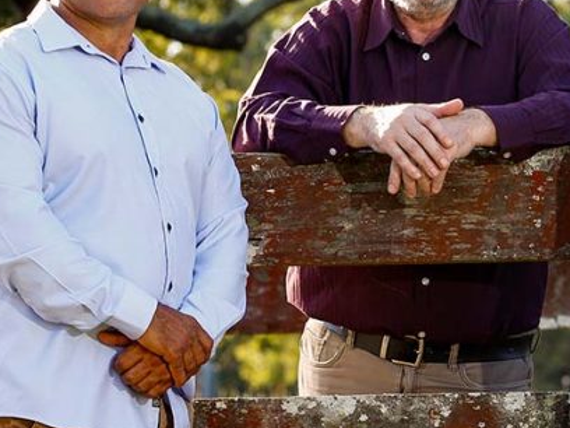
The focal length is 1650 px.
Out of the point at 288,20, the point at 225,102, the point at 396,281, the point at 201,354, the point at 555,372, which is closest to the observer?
the point at 201,354

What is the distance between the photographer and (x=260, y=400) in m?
3.61

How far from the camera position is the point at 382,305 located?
386 cm

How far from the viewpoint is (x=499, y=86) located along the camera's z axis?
386cm

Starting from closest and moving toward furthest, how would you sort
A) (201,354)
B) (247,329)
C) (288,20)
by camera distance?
(201,354) → (247,329) → (288,20)

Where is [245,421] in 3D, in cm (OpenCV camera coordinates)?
(-9, 45, 360)

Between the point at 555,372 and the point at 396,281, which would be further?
the point at 555,372

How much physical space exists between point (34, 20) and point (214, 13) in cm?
1385

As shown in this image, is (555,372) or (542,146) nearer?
(542,146)

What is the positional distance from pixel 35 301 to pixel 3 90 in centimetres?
41

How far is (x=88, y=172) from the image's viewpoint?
323cm

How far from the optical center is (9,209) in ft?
10.2

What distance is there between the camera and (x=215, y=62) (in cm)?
1903

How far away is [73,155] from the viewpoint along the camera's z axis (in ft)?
10.6

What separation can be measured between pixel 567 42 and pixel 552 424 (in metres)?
0.91

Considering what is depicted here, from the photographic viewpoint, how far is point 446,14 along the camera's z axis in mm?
3889

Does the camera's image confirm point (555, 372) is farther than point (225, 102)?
Yes

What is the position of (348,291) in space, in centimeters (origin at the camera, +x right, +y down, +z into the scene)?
(15, 18, 391)

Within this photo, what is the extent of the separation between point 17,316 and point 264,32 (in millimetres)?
20480

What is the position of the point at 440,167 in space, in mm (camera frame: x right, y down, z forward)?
(317, -95, 3345)

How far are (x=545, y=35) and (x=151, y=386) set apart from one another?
1.32 m

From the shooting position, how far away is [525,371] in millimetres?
3981

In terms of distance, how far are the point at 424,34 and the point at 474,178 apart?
54 cm
